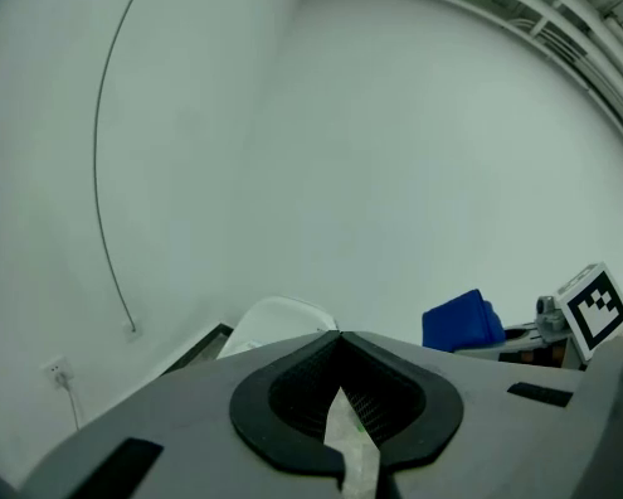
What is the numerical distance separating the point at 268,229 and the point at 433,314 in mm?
915

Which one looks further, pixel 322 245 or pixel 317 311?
pixel 322 245

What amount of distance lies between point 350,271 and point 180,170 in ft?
2.913

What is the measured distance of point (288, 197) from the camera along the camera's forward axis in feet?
3.128

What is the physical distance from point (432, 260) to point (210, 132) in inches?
47.19

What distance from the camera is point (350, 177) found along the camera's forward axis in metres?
0.859

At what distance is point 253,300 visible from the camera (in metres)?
1.136

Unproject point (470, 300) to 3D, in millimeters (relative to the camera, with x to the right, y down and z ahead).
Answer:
(191, 66, 183)

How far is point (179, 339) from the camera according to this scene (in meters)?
0.885

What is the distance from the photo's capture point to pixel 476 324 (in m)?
0.163

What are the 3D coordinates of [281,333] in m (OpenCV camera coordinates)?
(-0.126, 0.338, 0.742)

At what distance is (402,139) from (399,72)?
1.265 feet

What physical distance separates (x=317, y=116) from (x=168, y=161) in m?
0.702

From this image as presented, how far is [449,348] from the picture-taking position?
17.3 cm

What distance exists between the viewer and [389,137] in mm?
773

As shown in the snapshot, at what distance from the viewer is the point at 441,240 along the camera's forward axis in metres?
0.812

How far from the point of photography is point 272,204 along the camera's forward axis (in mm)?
983

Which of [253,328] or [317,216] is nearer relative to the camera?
[253,328]

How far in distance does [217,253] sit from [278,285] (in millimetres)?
402

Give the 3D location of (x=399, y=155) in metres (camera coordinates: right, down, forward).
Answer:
(0.412, -0.447, 0.780)
